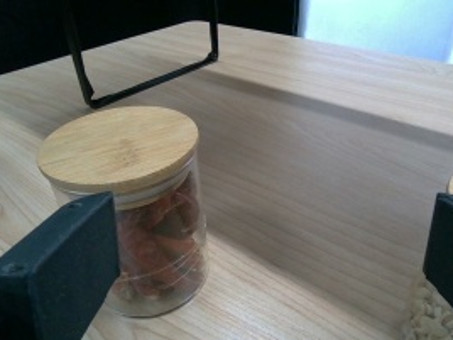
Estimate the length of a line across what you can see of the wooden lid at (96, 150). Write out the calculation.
Physical size ≈ 6.5 cm
Endpoints: (39, 150), (193, 150)
Apparent size = 193 - 39 = 154 px
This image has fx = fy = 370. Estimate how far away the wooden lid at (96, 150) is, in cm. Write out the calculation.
Distance from the camera = focal length × physical size / apparent size = 370 × 6.5 / 154 = 15.6 cm
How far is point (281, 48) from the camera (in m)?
0.55
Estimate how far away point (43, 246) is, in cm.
6.7
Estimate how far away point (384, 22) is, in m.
1.67
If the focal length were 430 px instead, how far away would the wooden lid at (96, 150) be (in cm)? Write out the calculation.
Distance from the camera = focal length × physical size / apparent size = 430 × 6.5 / 154 = 18.1 cm
